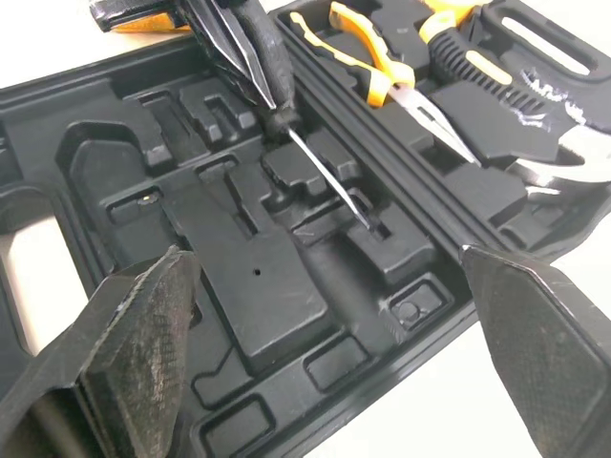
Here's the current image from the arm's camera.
Input: What depth does the camera see the screwdriver at pixel (327, 176) at?
Output: 194 mm
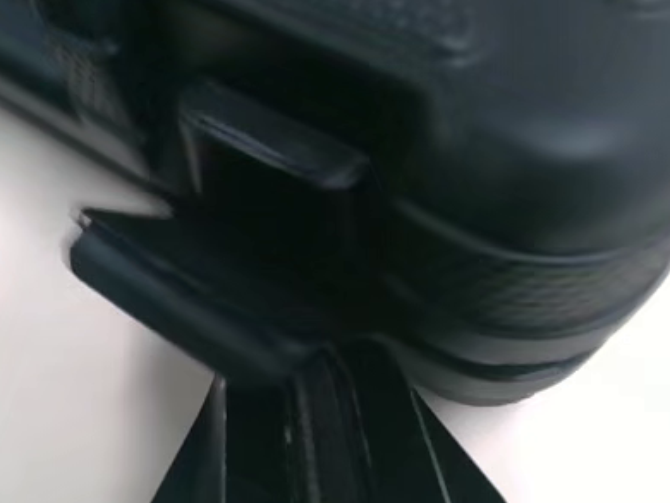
Input: What depth does the camera see the surface at (225, 481) at?
Output: 59 mm
